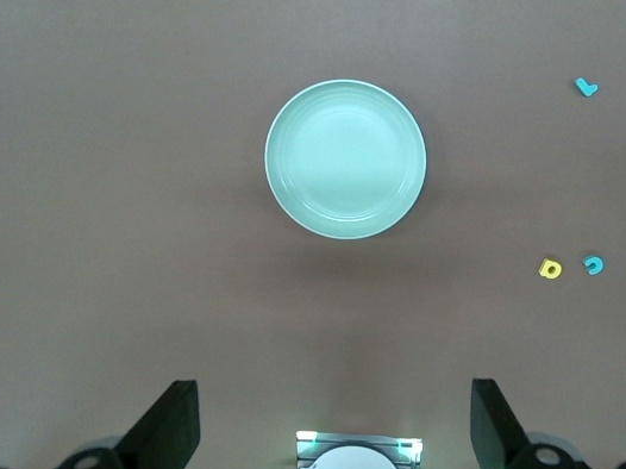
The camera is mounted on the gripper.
In this image, how far are the gripper's fingertips from the empty green plate seen at [346, 157]?
=> 17.4 inches.
